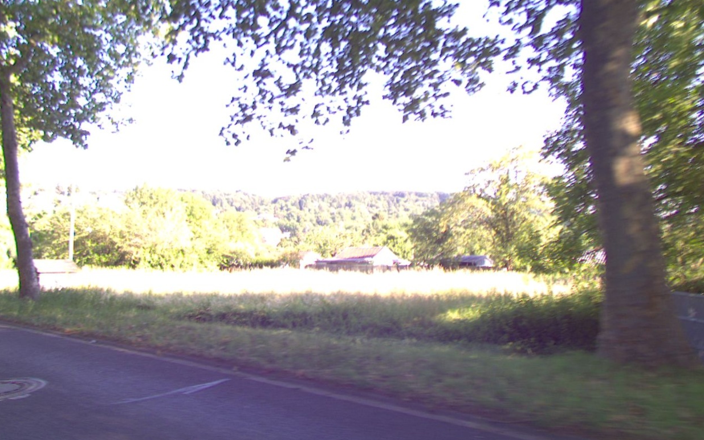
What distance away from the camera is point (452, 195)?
51.1m

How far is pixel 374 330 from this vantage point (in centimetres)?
1719

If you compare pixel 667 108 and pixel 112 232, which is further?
pixel 112 232

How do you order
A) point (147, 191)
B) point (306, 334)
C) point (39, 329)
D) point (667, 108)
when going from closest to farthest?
point (39, 329) → point (667, 108) → point (306, 334) → point (147, 191)

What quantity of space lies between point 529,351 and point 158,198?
196 feet

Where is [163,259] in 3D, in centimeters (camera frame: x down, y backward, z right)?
(387, -5626, -1911)

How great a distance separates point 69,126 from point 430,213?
38912 mm

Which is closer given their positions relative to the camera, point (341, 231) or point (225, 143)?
point (225, 143)

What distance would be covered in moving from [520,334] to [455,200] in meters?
36.6

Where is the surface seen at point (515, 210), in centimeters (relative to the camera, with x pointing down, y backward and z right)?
(-74, -4599, 1279)

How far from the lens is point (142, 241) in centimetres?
5874

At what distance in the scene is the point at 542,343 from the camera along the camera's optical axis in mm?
15077

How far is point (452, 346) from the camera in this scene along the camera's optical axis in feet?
49.8

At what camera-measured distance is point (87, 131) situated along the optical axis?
48.7ft

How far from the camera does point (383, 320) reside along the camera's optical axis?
58.8ft

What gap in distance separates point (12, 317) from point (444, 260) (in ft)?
138

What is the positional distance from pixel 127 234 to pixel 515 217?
124 feet

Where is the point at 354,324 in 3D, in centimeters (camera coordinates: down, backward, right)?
(316, -1759, 7)

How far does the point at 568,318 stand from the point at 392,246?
169 feet

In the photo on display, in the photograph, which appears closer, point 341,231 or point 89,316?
point 89,316

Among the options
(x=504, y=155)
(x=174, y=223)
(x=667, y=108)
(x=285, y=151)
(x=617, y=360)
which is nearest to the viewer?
(x=285, y=151)

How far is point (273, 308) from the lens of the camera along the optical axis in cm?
1976

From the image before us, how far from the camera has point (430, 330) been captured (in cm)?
1689
